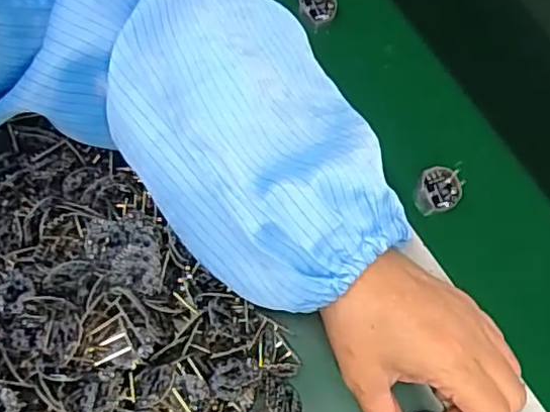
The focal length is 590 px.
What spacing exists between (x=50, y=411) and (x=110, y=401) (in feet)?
0.12

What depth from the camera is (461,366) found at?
0.29 metres

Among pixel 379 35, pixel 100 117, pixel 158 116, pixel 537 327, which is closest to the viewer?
pixel 158 116

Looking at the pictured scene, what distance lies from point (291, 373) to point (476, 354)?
0.343 feet

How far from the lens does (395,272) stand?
315mm

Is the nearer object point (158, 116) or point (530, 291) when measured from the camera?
point (158, 116)

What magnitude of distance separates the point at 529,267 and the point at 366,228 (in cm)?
14.9

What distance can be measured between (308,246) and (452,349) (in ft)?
0.29

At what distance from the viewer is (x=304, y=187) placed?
29.5 centimetres

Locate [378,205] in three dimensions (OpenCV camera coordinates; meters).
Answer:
(0.055, 0.000, 0.307)

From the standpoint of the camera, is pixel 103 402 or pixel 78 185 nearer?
pixel 103 402

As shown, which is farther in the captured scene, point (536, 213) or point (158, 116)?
point (536, 213)

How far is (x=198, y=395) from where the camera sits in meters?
0.32

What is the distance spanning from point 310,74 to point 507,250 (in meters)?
0.18

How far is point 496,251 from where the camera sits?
389 millimetres

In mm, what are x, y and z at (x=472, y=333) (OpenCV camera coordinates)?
(104, 67, 301)

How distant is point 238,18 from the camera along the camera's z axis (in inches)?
14.06

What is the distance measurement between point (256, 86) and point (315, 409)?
0.19 metres

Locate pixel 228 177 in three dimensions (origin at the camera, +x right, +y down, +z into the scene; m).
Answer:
(-0.021, -0.014, 0.291)

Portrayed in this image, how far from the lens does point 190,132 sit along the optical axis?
0.973 ft

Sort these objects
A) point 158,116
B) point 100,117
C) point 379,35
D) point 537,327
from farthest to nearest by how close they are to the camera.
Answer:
point 379,35
point 537,327
point 100,117
point 158,116

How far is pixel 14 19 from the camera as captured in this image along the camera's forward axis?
0.997 feet

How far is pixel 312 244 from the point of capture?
0.29 meters
